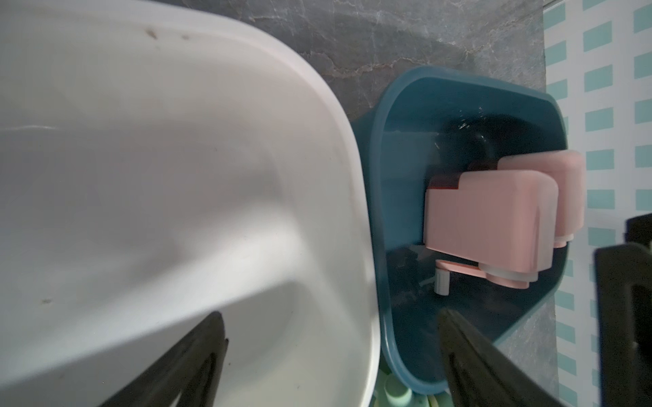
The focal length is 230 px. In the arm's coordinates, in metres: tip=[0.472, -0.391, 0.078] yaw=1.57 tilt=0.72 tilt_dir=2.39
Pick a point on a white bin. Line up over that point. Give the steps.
White bin: at (182, 188)
Where the gripper would land: (281, 284)
Offset right in the picture ≈ -0.054 m
Offset up in the picture ≈ 0.056 m
Picture right, in the arm's axes = (cos(yaw), sin(yaw)) = (cos(1.57), sin(1.57)) = (0.001, 1.000)
Picture up, in the arm's axes = (-sin(yaw), cos(yaw)) = (-1.000, 0.001)
Move = offset right * picture right + offset up * picture up = -0.054 * (0.001, 1.000) + 0.056 * (-1.000, 0.001) = (-0.056, -0.054) m
New position = tip + move = (0.472, -0.391) + (-0.056, -0.054) = (0.416, -0.445) m
Distance to move = sqrt((-0.056)^2 + (-0.054)^2) = 0.078 m
Already lined up (within 0.02 m)? 0.078 >= 0.02, so no
